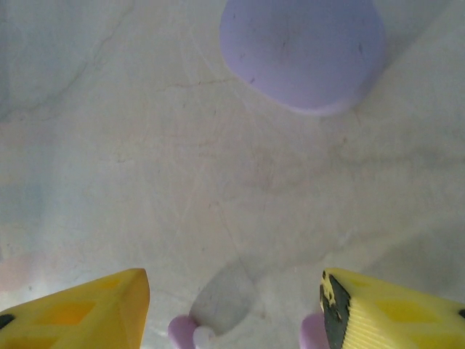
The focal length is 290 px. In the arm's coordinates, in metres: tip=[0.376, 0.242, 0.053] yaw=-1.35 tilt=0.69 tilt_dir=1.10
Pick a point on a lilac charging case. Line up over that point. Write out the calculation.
Lilac charging case: pixel (312, 54)
Going straight down, the gripper lands at: (282, 251)
Error right in the picture: about 0.022 m
Error up in the picture: about 0.072 m
Picture right, in the arm's axes = (cos(yaw), sin(yaw)) = (cos(-1.35), sin(-1.35)) = (0.219, -0.976)
Picture up, in the arm's axes = (-sin(yaw), cos(yaw)) = (0.976, 0.219)
Move = error right * picture right + error up * picture up = 0.022 * (0.219, -0.976) + 0.072 * (0.976, 0.219) = (0.075, -0.006) m
Target = tip + move = (0.376, 0.242) + (0.075, -0.006) = (0.451, 0.236) m
Length of the move = sqrt(0.075^2 + (-0.006)^2) = 0.075 m
Lined up already (within 0.02 m)? 0.075 >= 0.02, so no
